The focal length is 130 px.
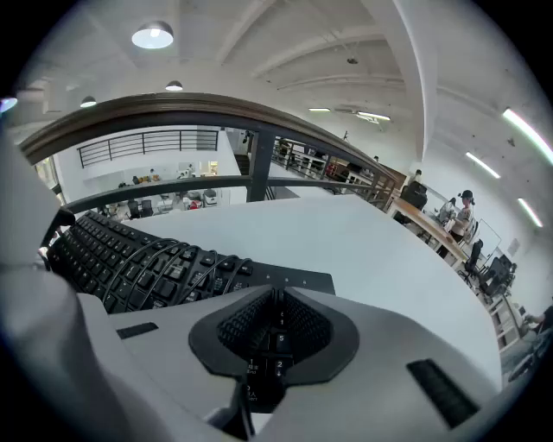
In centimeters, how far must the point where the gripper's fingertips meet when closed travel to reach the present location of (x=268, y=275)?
1.4

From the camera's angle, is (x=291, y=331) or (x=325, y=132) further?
(x=325, y=132)

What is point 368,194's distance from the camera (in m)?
1.131

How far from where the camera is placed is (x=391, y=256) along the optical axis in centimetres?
24.0

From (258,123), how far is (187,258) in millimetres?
363

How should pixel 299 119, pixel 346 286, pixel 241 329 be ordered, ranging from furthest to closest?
pixel 299 119, pixel 346 286, pixel 241 329

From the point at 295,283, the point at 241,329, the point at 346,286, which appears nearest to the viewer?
the point at 241,329

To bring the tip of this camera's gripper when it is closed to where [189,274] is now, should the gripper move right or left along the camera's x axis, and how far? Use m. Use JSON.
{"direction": "left", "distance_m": 0.069}

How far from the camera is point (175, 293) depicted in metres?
0.080

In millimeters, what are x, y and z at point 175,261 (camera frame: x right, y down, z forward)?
(-94, 37, 101)

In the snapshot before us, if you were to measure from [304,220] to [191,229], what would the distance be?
223mm

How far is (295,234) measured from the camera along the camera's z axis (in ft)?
0.790

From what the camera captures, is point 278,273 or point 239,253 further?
point 239,253

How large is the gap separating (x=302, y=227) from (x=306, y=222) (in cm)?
2.5

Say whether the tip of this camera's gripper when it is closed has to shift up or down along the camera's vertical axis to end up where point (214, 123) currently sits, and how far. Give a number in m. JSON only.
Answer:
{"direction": "up", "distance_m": 0.290}

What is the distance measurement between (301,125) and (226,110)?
23.8cm

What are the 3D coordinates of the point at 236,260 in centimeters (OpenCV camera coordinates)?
(-3.9, 3.7, 11.8)

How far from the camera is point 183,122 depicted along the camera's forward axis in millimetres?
215

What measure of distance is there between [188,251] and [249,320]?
0.085 m

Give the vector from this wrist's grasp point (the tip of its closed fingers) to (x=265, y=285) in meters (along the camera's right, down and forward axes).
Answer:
(-0.003, 0.002, -0.001)

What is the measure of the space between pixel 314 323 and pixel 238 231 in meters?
0.178

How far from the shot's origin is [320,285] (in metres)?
0.122

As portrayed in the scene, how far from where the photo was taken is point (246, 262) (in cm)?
11.9

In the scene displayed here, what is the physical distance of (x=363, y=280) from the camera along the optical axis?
17.6 centimetres

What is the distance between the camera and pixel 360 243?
0.854ft

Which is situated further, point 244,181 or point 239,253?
point 244,181

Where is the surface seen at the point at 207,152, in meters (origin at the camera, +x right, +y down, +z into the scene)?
(-2.431, -2.440, 3.934)
